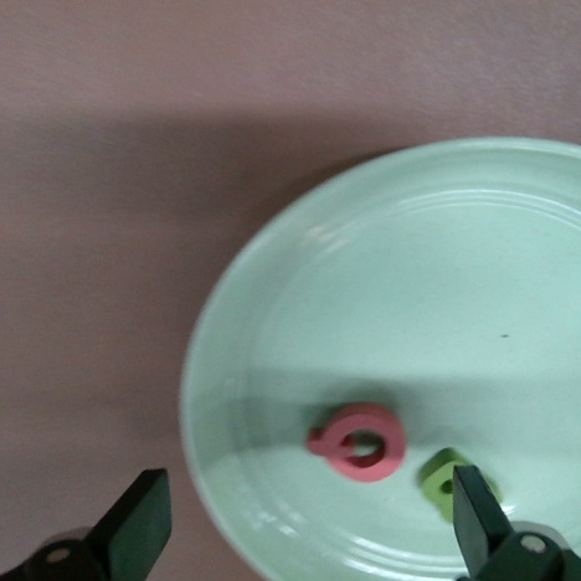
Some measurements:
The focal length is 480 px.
Forward distance along the tool axis, fingertips to the pink-red letter at <358, 441>, in millimeters? No need to be exact. Answer: 25 millimeters
is it lined up with the pink-red letter at <358, 441> within 31 millimeters or not
Reply YES or NO. Answer: YES
Based on the hand-eye camera, up or down to aim at the mint green plate at <539, 273>? Answer: Up
I need to know whether the green letter at <442, 472> is less than 100 millimeters from the hand's fingertips. Reply YES or NO. Answer: YES
Does the mint green plate at <539, 273> lie left or right of the jaws? Answer: Right
